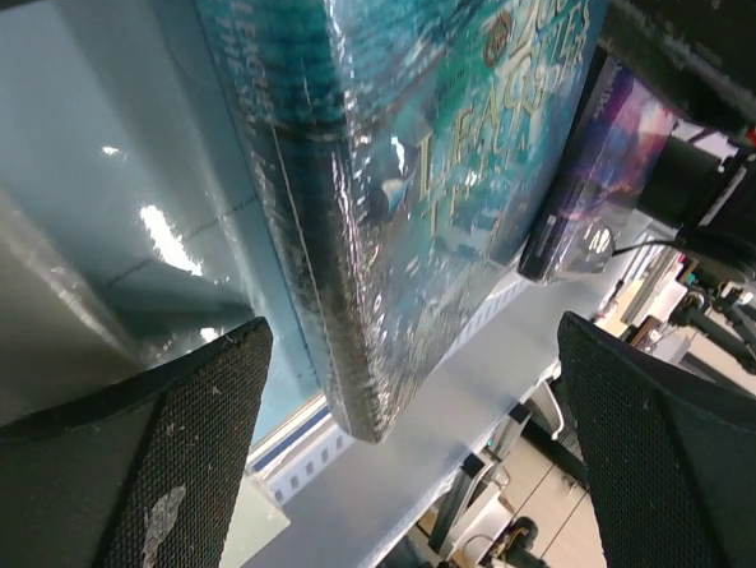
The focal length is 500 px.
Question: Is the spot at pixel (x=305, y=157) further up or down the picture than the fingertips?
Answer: Up

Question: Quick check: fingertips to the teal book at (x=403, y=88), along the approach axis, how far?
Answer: 0.5 cm

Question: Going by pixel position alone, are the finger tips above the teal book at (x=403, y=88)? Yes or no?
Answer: No

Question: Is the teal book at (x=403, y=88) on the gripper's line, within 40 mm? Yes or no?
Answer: No

